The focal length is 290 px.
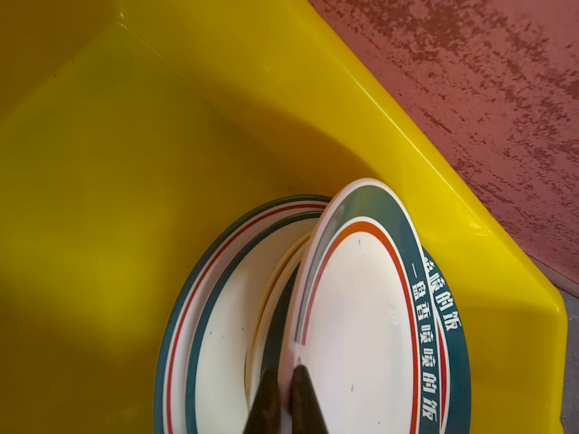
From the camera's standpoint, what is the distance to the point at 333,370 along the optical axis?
0.463ft

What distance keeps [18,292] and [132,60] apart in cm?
13.5

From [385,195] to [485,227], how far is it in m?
0.077

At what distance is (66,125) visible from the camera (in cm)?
15.5

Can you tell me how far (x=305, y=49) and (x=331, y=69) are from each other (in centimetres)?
1.6

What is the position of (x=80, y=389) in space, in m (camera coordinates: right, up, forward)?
(-0.104, -0.081, 0.141)

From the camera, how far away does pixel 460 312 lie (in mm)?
241

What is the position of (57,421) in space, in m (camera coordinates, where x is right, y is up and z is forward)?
(-0.112, -0.092, 0.135)

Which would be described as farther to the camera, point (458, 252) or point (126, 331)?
point (458, 252)

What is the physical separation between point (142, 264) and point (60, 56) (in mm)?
111

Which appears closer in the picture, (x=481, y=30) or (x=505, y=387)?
(x=481, y=30)

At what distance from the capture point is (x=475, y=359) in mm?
222

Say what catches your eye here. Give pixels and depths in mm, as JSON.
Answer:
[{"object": "tilted green-rimmed plate", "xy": [360, 342], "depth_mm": 160}]

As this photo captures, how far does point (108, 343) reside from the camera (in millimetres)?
149

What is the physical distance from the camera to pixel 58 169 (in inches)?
5.93

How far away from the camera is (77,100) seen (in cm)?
15.9

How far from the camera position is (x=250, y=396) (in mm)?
119
